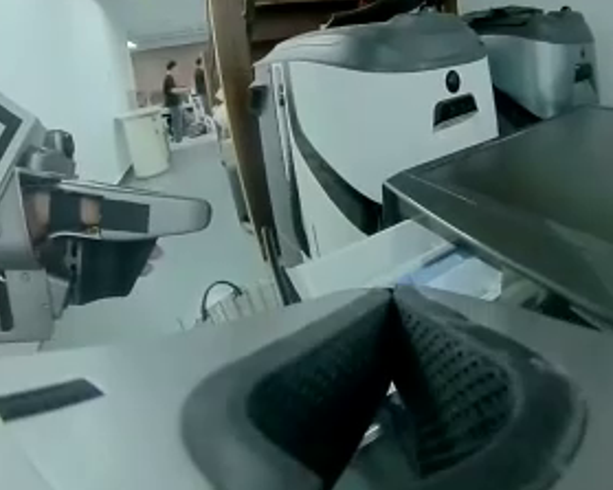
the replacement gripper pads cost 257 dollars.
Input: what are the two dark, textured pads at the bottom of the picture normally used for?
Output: gripping things
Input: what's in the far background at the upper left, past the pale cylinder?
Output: there are a couple of people standing there in dark tops.
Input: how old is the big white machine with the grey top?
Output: can't tell from the photo
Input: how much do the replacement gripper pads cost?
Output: 257 dollars
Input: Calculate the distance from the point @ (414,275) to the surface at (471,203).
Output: 3.6 in
